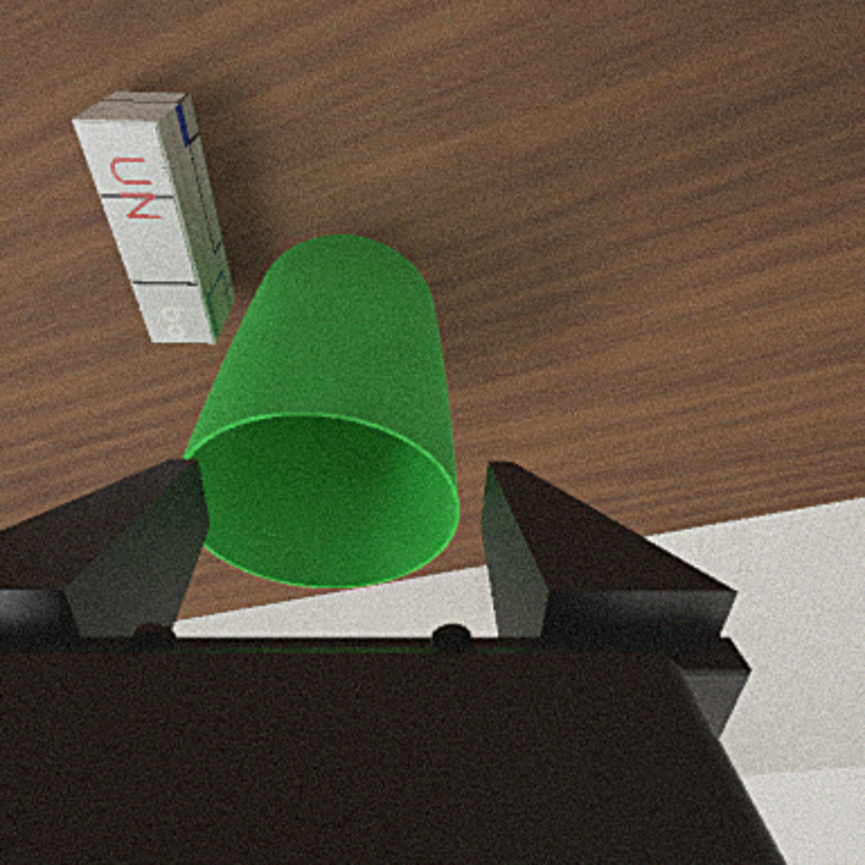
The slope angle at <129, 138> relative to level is 0°.
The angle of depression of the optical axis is 46°.
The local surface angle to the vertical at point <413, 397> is 0°.
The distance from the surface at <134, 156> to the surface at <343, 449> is 12.5 cm.
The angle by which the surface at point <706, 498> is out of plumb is 90°.
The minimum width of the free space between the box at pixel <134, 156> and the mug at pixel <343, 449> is 0.8 cm.
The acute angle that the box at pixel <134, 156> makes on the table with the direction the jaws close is 90°.
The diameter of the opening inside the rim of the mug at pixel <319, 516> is 7.9 cm.
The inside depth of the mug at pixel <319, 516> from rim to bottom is 9.9 cm.
